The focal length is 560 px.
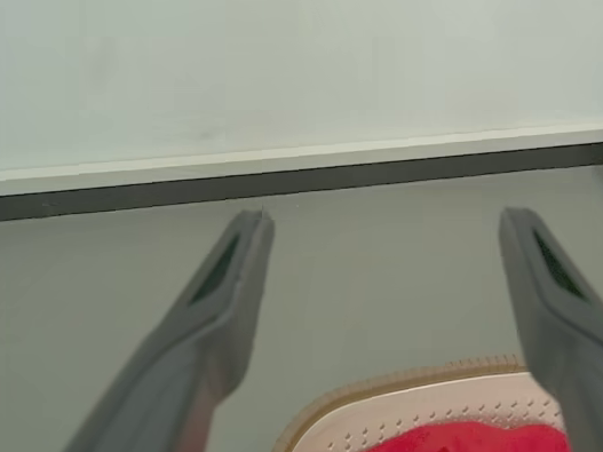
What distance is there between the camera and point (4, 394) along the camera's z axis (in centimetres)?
55.4

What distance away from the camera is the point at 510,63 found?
0.602m

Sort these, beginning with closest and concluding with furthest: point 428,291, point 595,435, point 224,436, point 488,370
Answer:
point 595,435 < point 488,370 < point 224,436 < point 428,291

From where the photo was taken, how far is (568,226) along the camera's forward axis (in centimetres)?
66.0

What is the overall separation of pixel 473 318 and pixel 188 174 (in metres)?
0.359

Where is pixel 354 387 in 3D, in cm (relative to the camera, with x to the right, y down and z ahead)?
(3.6, 10.6, 37.6)

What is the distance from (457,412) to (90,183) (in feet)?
1.523

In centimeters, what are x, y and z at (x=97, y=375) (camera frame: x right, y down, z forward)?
(-18.9, 14.0, 56.2)

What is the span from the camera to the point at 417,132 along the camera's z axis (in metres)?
0.667

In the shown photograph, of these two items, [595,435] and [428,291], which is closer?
[595,435]

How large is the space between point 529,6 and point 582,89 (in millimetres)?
155

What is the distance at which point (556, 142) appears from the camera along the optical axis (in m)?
0.683

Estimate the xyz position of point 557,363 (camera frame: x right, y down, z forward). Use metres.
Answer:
(0.038, 0.020, 0.080)

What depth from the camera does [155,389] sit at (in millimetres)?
72

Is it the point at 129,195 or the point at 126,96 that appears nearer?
the point at 126,96

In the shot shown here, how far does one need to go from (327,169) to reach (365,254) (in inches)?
4.78

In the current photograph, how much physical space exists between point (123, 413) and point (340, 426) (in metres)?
0.346

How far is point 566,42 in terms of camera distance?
58.7 cm

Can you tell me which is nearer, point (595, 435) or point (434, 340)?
point (595, 435)

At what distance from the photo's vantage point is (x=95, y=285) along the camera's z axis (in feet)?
2.069

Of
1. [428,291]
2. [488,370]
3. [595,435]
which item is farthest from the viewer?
[428,291]

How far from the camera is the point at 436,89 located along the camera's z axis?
0.620 meters

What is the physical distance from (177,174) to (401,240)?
0.887ft
